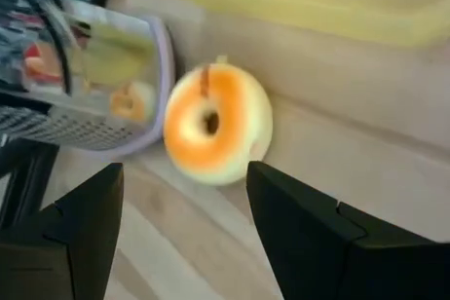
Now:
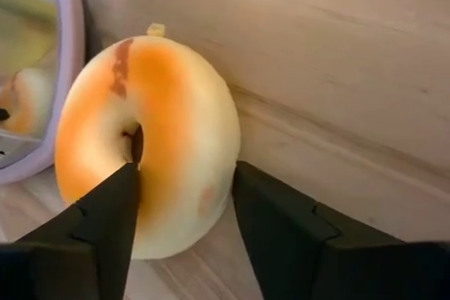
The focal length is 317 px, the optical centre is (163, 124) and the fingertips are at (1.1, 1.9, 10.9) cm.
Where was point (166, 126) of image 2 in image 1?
[233, 112]
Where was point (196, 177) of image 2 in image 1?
[248, 137]
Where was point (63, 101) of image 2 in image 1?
[167, 101]
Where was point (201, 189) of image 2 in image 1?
[254, 144]
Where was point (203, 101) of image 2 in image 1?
[253, 99]
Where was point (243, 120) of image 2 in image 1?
[275, 108]
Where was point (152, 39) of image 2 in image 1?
[222, 65]
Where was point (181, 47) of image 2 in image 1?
[239, 70]
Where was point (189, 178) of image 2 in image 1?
[248, 138]
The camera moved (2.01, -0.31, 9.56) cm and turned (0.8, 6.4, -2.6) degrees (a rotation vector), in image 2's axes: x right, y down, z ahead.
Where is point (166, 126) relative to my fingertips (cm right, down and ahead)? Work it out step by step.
In image 1: (233, 112)
Lens distortion: small
Corrected for the turn = (233, 112) rotated by (-0.8, -6.4, 2.6) degrees = (197, 119)
Shift in x = 197 - 166 = 31 px
Pixels from centre = 197 - 163 = 34 px
Depth = (focal length * move right - pixels from centre * move ahead) / shift = (317 * 2.01 - 34 * 9.56) / 31 = (637.17 - 325.04) / 31 = 312.13 / 31 = 10.1 cm
Right of the camera = (x - centre x) * depth / focal length = (166 - 163) * 10.1 / 317 = 0.1 cm
Down from the camera = (y - centre y) * depth / focal length = (126 - 124) * 10.1 / 317 = 0.1 cm
Offset = (right, down, depth) - fingertips = (0.1, 0.1, 10.1) - (1.1, 1.9, 10.9) = (-1.0, -1.8, -0.8) cm
Is that point where the fingertips would close? no
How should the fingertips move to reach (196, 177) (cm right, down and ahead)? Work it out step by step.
In image 1: (248, 137)
Lens distortion: small
Corrected for the turn = (248, 137) rotated by (-0.8, -6.4, 2.6) degrees = (210, 144)
Shift in y = 144 - 177 = -33 px
Pixels from centre = 144 - 124 = 20 px
Depth = (focal length * move down - pixels from centre * move ahead) / shift = (317 * (-0.31) - 20 * 9.56) / (-33) = (-98.27 - 191.2) / (-33) = -289.47 / (-33) = 8.8 cm
Right of the camera = (x - centre x) * depth / focal length = (196 - 163) * 8.8 / 317 = 0.9 cm
Down from the camera = (y - centre y) * depth / focal length = (177 - 124) * 8.8 / 317 = 1.5 cm
Offset = (right, down, depth) - fingertips = (0.9, 1.5, 8.8) - (1.1, 1.9, 10.9) = (-0.2, -0.4, -2.1) cm
Is that point where the fingertips would close? maybe
